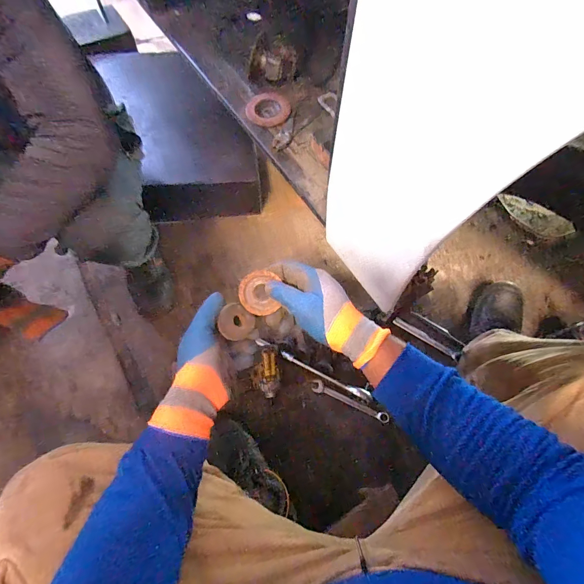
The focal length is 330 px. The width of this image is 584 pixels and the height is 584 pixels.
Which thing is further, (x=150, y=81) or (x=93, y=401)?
(x=150, y=81)

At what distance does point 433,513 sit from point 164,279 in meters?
0.749

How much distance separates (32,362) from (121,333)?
0.628 ft

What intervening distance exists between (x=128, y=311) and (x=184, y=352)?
53.6 cm

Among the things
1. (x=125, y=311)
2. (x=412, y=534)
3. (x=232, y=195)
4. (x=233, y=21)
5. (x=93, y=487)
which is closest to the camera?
(x=93, y=487)

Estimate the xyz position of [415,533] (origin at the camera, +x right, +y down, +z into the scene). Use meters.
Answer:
(0.148, 0.290, 0.399)

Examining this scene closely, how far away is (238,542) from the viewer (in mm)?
376

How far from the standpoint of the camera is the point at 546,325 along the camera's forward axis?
882 millimetres

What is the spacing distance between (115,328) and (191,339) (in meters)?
0.546

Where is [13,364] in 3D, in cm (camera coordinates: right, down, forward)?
(-63.2, 16.5, 75.4)

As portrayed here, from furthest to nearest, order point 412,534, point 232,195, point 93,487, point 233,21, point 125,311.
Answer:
point 232,195
point 125,311
point 233,21
point 412,534
point 93,487

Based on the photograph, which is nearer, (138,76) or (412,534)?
(412,534)

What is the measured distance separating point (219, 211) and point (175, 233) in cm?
13.9

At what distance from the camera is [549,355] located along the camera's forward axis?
450mm

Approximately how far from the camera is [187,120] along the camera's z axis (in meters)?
0.955

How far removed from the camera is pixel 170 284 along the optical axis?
0.876m

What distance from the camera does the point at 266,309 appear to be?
16.79 inches

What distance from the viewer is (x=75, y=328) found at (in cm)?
82.0

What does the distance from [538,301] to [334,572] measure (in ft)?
2.863

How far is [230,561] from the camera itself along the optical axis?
36.6cm

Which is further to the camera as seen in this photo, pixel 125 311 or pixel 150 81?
pixel 150 81

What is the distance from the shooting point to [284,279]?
41.2 cm

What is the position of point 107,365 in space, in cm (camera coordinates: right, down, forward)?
(-44.3, 17.6, 79.8)
